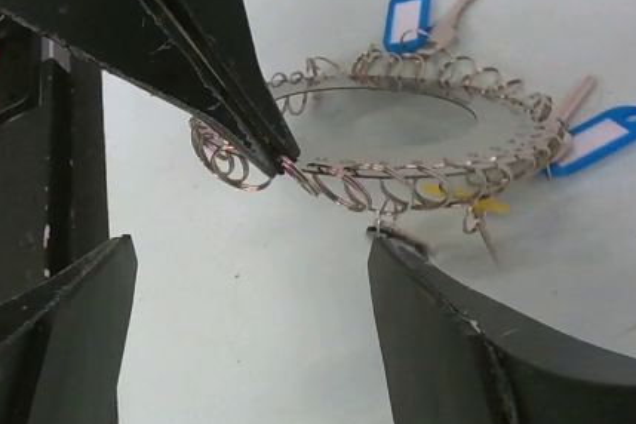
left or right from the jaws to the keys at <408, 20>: right
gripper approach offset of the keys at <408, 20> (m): 0.18
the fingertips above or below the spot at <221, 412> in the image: above
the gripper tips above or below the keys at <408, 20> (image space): below
